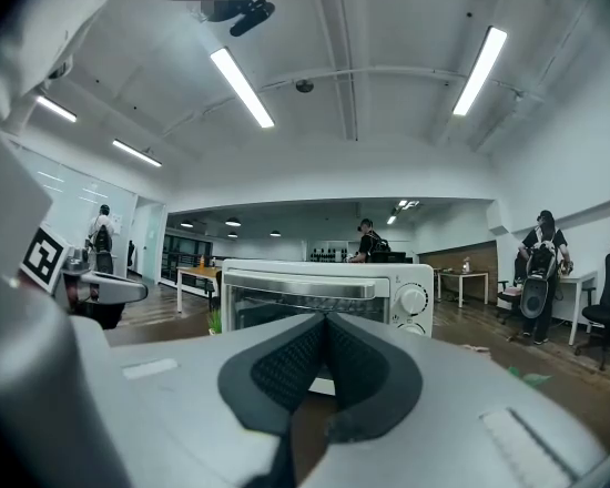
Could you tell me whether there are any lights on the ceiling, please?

Yes, there are.

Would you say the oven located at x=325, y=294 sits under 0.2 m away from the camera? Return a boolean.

false

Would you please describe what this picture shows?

A gripper with dark jaws points at a white countertop oven, while people wearing gear on their backs stand around a large room with tables and chairs.

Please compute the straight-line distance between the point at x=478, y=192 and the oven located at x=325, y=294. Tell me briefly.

As the crow flies, the point at x=478, y=192 to the oven located at x=325, y=294 is 3.52 m.

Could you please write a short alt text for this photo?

A wide-angle view over a gripper's jaws toward a white appliance in a bright room with several people.

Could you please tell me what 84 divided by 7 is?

It is 12.

